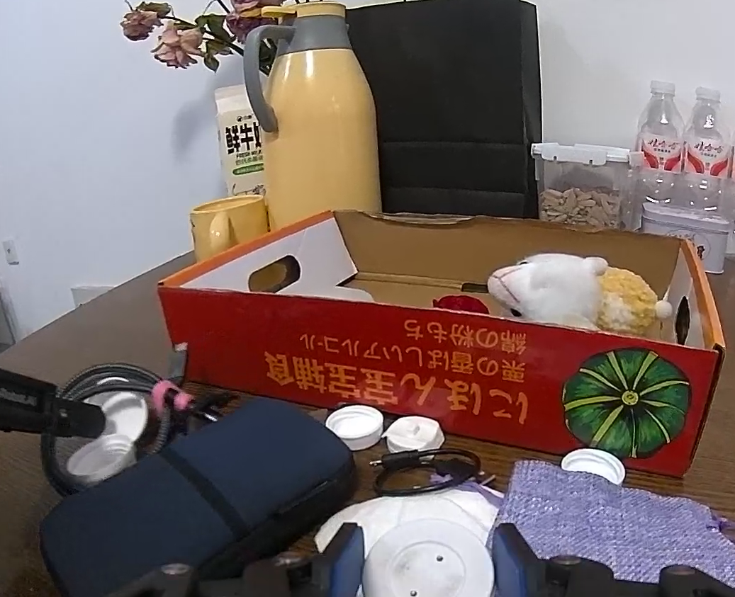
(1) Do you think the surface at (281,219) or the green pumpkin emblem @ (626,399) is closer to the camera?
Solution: the green pumpkin emblem @ (626,399)
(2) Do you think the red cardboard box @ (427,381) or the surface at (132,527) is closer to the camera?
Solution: the surface at (132,527)
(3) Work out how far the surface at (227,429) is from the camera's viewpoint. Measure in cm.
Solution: 23.0 centimeters
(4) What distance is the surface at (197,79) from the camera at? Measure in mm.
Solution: 934 millimeters
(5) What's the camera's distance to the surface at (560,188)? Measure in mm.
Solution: 586 millimeters
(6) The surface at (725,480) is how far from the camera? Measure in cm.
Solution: 20.5 centimeters
